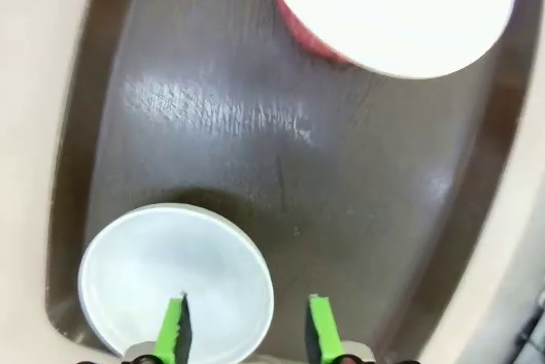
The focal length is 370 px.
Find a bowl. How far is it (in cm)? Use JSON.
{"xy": [156, 277], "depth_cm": 24.7}
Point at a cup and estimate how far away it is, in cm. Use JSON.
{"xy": [392, 7], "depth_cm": 10.5}
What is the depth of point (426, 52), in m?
0.109
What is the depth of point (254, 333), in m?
0.220
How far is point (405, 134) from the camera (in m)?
0.229
